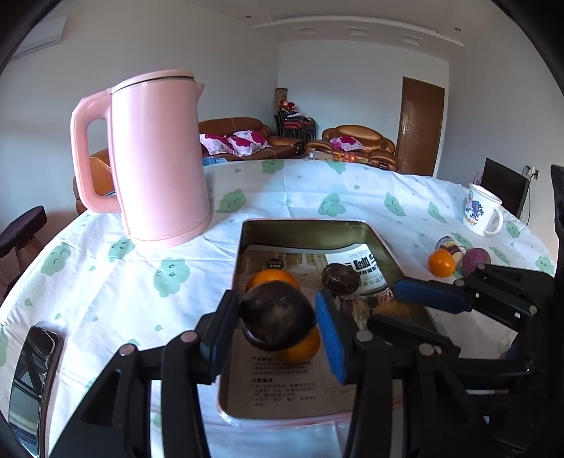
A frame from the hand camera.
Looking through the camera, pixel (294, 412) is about 111 mm away.
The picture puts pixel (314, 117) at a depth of 3807 mm.
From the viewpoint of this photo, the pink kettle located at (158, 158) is 215 mm away.
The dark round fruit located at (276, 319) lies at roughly 101 mm from the camera.
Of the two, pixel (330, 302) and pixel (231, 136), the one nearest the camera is pixel (330, 302).
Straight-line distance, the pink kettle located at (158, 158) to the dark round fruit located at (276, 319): 226 mm.
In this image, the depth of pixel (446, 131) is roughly 2680 mm.
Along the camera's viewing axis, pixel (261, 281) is 170 mm out.
